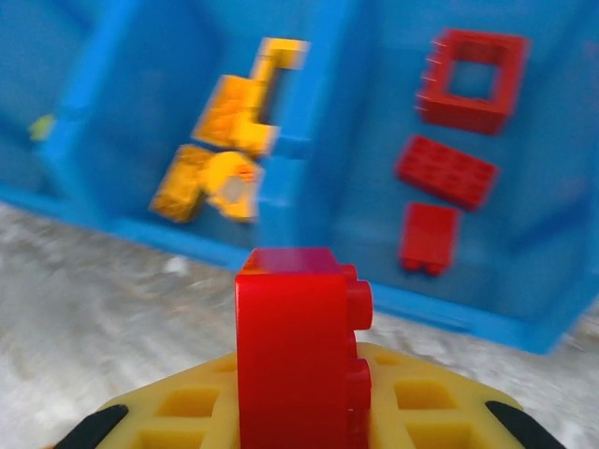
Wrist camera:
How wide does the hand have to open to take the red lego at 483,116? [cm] 6.5cm
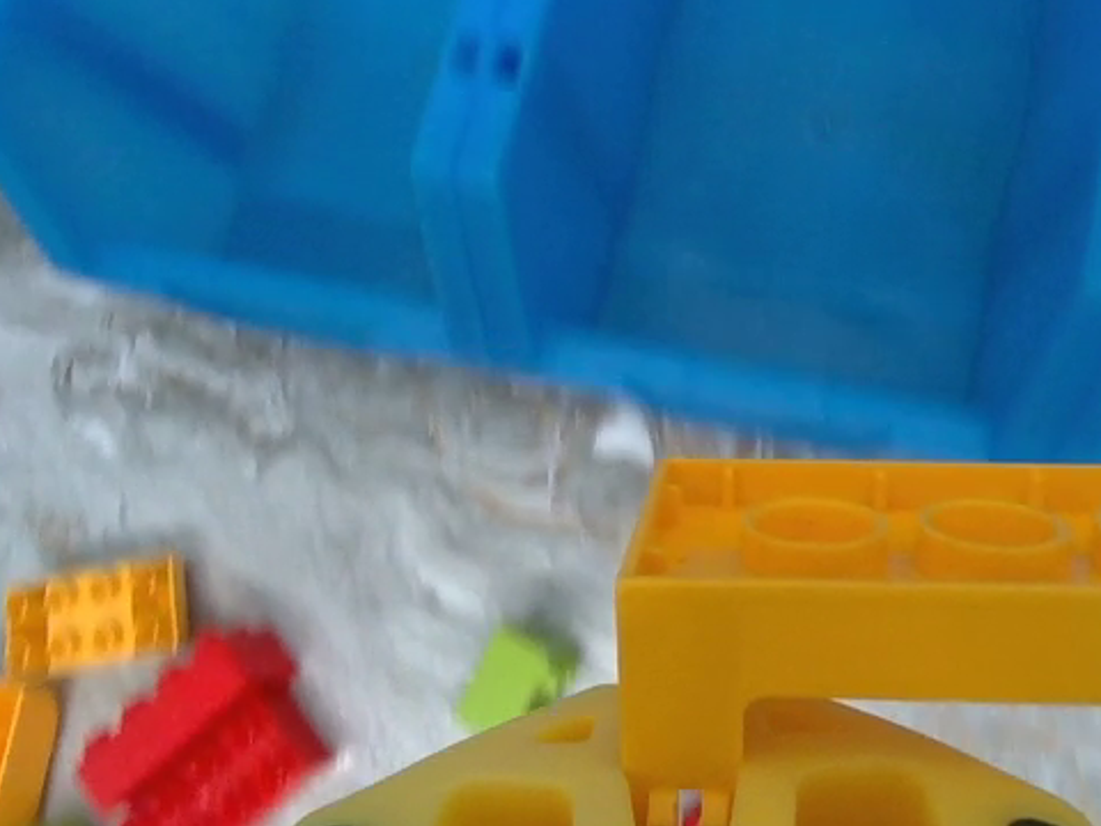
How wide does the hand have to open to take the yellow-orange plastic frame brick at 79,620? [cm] 3.2cm
